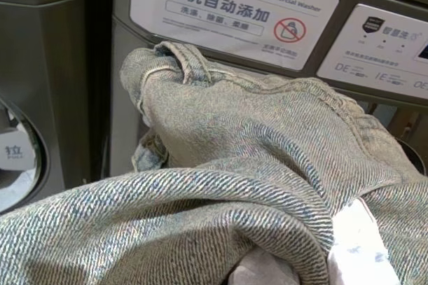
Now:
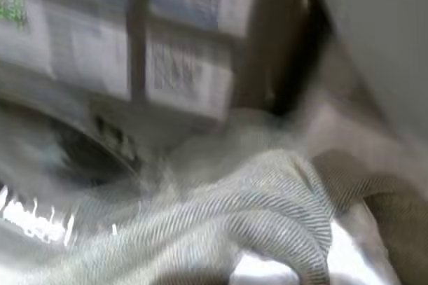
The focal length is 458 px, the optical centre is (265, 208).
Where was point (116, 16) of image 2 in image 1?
out of view
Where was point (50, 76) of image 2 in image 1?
out of view
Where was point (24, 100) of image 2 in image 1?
out of view
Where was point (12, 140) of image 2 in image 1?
out of view
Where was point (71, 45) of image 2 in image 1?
out of view
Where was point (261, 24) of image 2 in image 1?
out of view
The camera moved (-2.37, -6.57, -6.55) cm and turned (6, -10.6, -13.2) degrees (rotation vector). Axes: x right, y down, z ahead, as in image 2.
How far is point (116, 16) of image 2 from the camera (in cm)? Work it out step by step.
In image 1: out of view, so can't triangulate
Estimated depth: about 48.4 cm
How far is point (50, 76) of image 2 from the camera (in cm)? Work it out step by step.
In image 1: out of view, so can't triangulate
Estimated depth: about 58.9 cm
